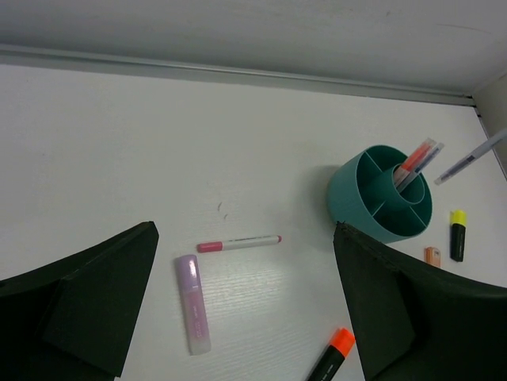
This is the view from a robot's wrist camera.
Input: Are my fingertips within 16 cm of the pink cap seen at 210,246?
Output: no
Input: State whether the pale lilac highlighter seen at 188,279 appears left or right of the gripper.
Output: left
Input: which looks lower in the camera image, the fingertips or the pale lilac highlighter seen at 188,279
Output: the pale lilac highlighter seen at 188,279
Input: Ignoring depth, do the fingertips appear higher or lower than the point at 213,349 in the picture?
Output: higher
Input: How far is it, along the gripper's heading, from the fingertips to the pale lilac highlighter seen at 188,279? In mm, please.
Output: ~83 mm
